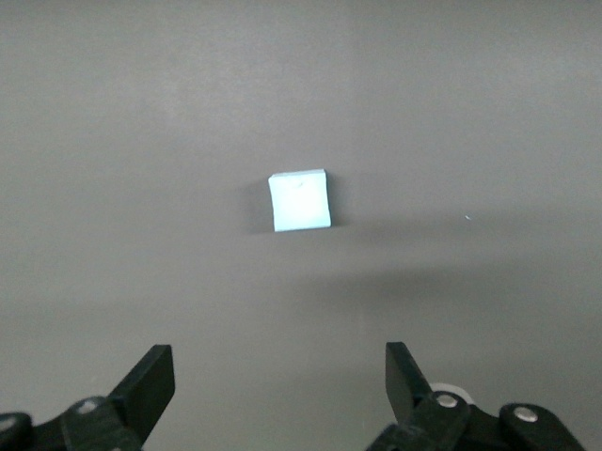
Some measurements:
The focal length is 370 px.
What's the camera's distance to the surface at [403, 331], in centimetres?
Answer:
About 48.3 cm
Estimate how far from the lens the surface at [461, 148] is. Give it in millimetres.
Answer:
About 431 mm
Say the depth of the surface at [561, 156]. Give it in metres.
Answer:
About 0.431 m
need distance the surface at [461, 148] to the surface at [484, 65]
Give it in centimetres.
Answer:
About 9.5 cm
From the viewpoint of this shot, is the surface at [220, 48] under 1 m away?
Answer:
Yes
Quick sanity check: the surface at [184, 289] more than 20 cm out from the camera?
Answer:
Yes
